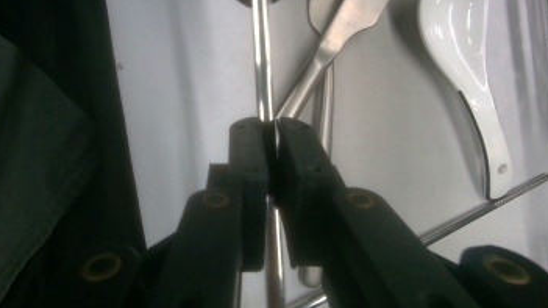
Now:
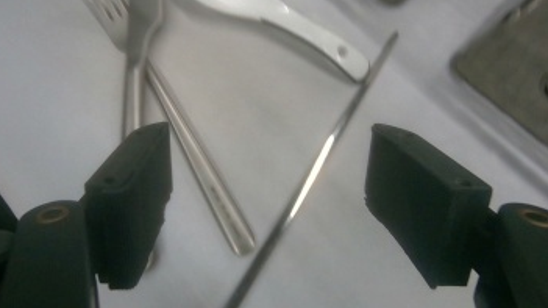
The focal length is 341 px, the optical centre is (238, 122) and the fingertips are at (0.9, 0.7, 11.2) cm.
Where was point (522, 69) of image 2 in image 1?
out of view
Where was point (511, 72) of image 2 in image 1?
out of view
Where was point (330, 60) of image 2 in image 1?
[485, 167]
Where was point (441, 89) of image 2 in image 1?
[541, 245]
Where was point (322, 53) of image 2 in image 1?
[483, 158]
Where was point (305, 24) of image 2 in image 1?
[493, 128]
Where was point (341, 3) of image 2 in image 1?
[526, 112]
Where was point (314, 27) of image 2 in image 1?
[498, 135]
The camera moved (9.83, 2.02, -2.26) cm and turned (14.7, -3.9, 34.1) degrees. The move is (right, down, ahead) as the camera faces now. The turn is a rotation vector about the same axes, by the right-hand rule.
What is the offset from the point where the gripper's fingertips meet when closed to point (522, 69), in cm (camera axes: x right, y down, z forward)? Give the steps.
In image 1: out of view, so can't triangulate
Depth by eye ≈ 17.9 cm
Right of the camera ≈ 15.1 cm
Down from the camera ≈ -2.8 cm
Offset = (right, down, depth) - fingertips = (15.1, -2.8, 17.9) - (0.9, 0.7, 11.2) = (14.2, -3.5, 6.7) cm
Between the fingers? no
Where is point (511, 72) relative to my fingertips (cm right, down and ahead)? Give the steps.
In image 1: out of view, so can't triangulate
Depth by eye ≈ 18.0 cm
Right of the camera ≈ 14.6 cm
Down from the camera ≈ -2.6 cm
Offset = (right, down, depth) - fingertips = (14.6, -2.6, 18.0) - (0.9, 0.7, 11.2) = (13.7, -3.3, 6.8) cm
Between the fingers? no
